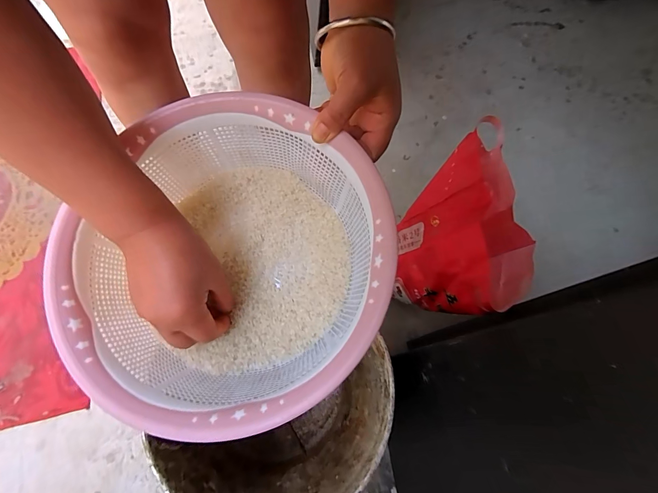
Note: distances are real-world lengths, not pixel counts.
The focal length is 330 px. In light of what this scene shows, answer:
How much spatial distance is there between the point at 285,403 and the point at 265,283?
14.2 centimetres

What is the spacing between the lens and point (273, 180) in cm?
36.8

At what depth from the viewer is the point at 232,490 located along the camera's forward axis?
1.444 feet

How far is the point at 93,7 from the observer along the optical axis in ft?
1.293

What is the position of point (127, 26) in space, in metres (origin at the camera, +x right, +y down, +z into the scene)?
(-0.263, -0.289, 0.428)

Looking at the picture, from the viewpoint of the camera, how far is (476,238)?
437mm

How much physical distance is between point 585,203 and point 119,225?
126.6 centimetres

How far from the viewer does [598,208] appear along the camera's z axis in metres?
1.023

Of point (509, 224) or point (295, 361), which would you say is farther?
point (509, 224)

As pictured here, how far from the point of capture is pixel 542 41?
126.4 centimetres

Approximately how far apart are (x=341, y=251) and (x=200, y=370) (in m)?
0.181

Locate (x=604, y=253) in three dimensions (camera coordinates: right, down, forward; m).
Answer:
(0.842, 0.022, 1.001)

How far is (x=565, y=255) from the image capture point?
1.038 meters

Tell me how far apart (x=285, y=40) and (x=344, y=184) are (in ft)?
0.993

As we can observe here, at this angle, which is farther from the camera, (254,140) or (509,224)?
(509,224)

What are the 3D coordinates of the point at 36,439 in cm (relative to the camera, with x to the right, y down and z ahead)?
(-61.3, 40.3, 68.5)

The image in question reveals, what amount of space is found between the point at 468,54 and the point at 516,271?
43.20 inches

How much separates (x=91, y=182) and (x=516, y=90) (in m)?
1.315

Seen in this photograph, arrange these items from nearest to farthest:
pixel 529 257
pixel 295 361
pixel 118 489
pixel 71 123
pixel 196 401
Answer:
pixel 71 123, pixel 196 401, pixel 295 361, pixel 529 257, pixel 118 489

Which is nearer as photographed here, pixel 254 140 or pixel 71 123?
pixel 71 123

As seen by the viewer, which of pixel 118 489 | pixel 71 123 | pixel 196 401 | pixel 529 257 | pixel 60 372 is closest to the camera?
pixel 71 123

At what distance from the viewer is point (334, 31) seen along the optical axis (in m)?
0.268

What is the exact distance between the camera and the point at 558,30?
50.47 inches
